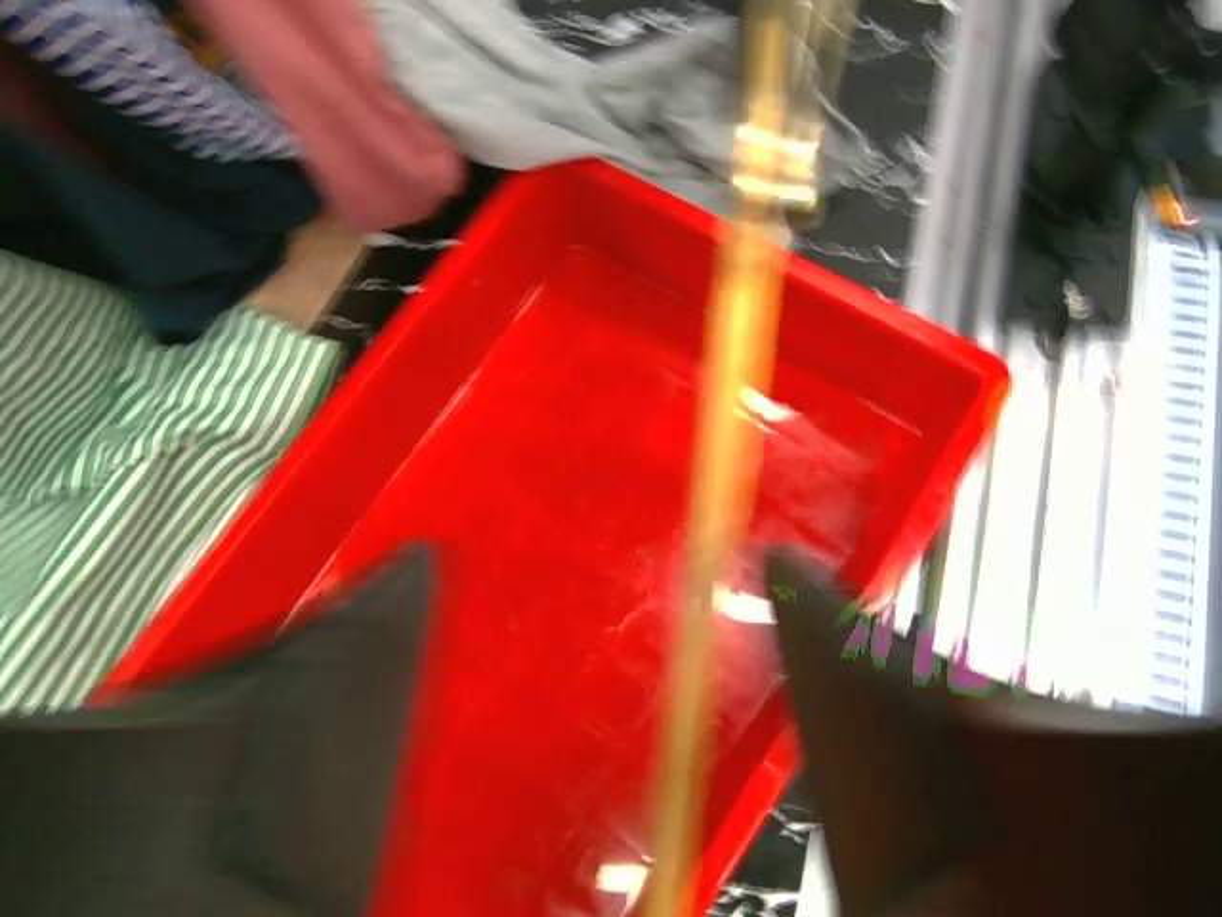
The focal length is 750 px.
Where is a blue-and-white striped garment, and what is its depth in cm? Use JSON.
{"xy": [117, 48], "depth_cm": 27.2}
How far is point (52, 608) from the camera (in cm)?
40.7
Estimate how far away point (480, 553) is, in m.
0.435
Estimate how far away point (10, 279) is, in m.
0.353
